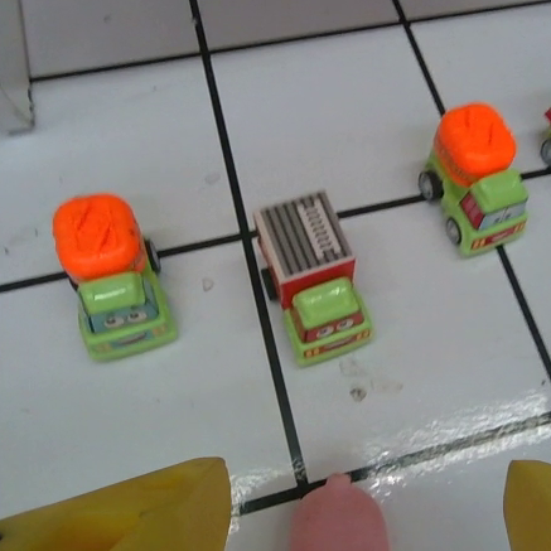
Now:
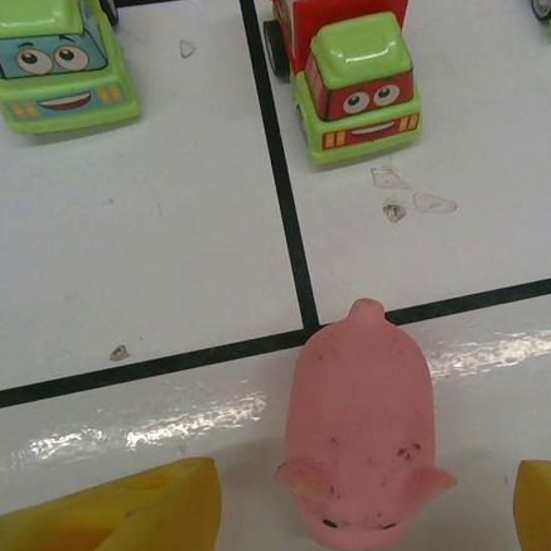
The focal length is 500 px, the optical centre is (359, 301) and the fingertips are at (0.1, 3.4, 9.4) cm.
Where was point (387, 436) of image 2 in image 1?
out of view
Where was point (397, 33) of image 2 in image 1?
[350, 288]
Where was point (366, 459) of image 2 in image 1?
out of view
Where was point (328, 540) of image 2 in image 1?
out of view
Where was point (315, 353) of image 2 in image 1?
[305, 515]
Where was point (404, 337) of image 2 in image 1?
[365, 497]
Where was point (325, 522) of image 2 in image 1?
out of view
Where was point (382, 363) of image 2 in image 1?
[349, 520]
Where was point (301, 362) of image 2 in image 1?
[296, 520]
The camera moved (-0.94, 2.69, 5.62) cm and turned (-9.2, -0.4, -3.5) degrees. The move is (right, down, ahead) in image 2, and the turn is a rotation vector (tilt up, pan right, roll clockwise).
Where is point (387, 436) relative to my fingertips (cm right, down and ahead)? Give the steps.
Same point in image 1: out of view, so can't triangulate
Depth by eye ≈ 9.4 cm
Right of the camera = (x - centre x) × depth / focal length = (387 - 359) × 9.4 / 500 = 0.5 cm
Down from the camera = (y - centre y) × depth / focal length = (436 - 301) × 9.4 / 500 = 2.5 cm
From the fingertips = (right, down, depth) - fingertips = (0.5, 2.5, 9.4) - (0.1, 3.4, 9.4) = (0.4, -0.9, 0.0) cm
If I closed now, would that point be between the fingertips? yes
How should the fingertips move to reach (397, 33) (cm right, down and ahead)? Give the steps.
Same point in image 1: (350, 288)
Lens distortion: small
Without the rotation = (350, 288) rotated by (9.2, 0.4, 3.5) degrees = (357, 206)
Parallax in y = 206 - 33 = 173 px
Pixels from centre = 206 - 301 = -95 px
Depth = (focal length × move down - pixels from centre × move ahead) / parallax = (500 × 2.69 - (-95) × 5.62) / 173 = (1345 - (-533.9)) / 173 = 1878.9 / 173 = 10.9 cm
Right of the camera = (x - centre x) × depth / focal length = (397 - 359) × 10.9 / 500 = 0.8 cm
Down from the camera = (y - centre y) × depth / focal length = (33 - 301) × 10.9 / 500 = -5.8 cm
From the fingertips = (right, down, depth) - fingertips = (0.8, -5.8, 10.9) - (0.1, 3.4, 9.4) = (0.7, -9.2, 1.5) cm
If I closed now, would that point be between the fingertips? no
